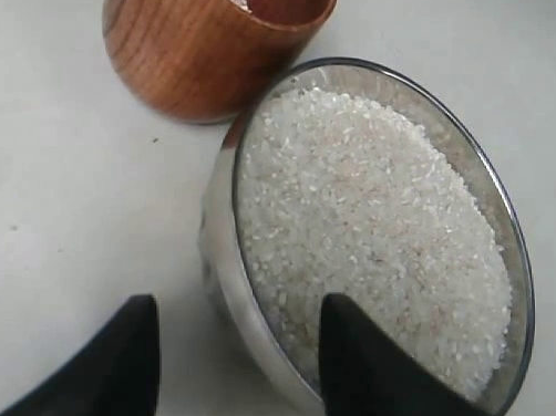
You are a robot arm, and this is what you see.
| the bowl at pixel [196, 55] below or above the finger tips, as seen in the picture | above |
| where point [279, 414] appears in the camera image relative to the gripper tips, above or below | below |
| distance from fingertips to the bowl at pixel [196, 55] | 10.2 cm |
